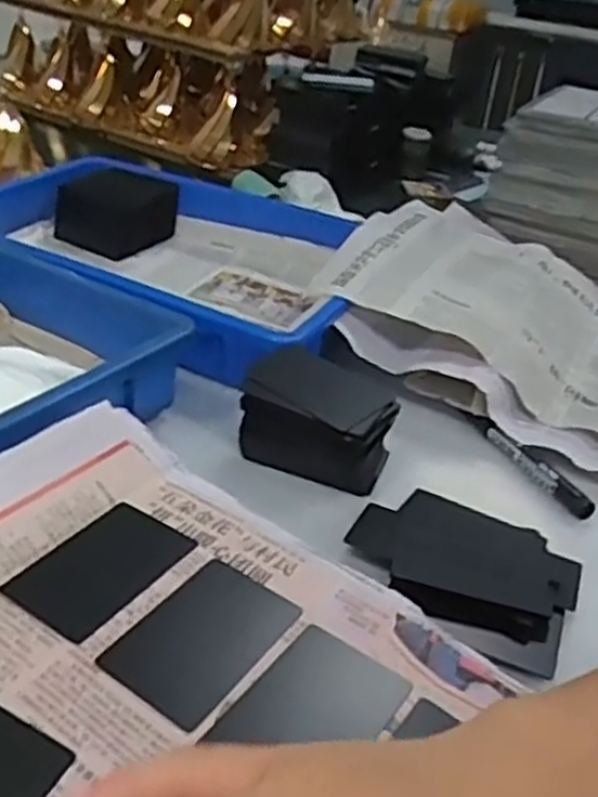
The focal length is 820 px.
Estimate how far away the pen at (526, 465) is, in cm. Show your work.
Opposite edges: (468, 412), (589, 518)
Physical size across the line of sight ≈ 10.7 cm
Apparent size = √((589 - 468)² + (518 - 412)²) = 161 px
Distance = focal length × physical size / apparent size = 820 × 10.7 / 161 = 54.5 cm
